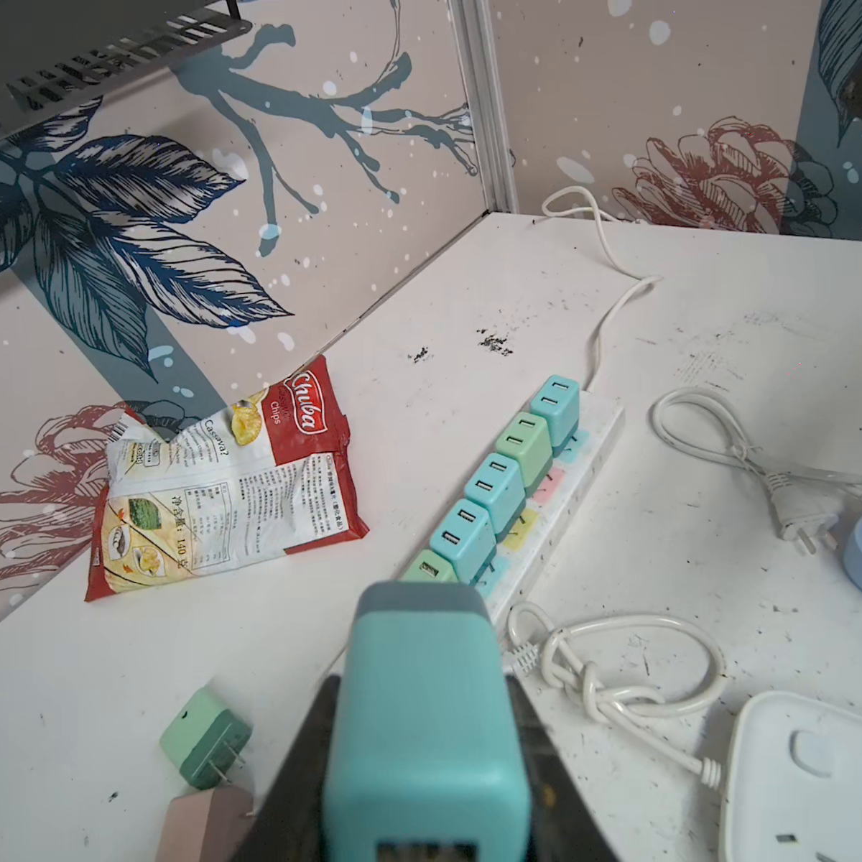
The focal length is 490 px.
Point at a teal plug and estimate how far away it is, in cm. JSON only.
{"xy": [424, 788], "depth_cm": 5.8}
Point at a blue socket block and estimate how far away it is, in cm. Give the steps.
Location: (496, 483)
Opposite edges: (481, 465), (517, 516)
Apparent size = √((517 - 481)² + (516 - 465)²) = 62 px
Physical size ≈ 4.5 cm
Distance from the camera = focal length · physical size / apparent size = 490 · 4.5 / 62 = 35.6 cm
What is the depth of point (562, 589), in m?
0.346
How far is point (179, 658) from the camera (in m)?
0.397
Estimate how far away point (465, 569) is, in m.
0.312
